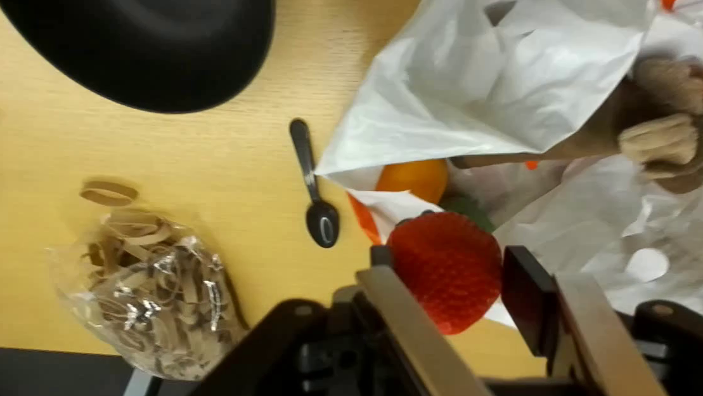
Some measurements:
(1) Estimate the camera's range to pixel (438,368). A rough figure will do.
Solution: 3 inches
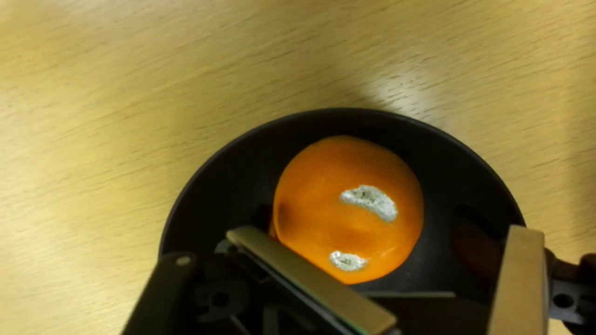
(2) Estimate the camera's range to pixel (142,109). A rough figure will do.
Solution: 8 inches
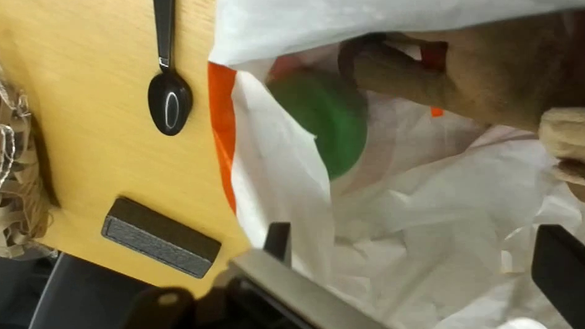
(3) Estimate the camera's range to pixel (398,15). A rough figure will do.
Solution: 6 inches
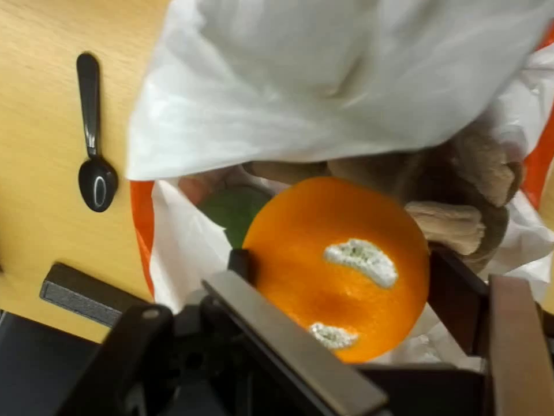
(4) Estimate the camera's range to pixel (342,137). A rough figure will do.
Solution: 7 inches
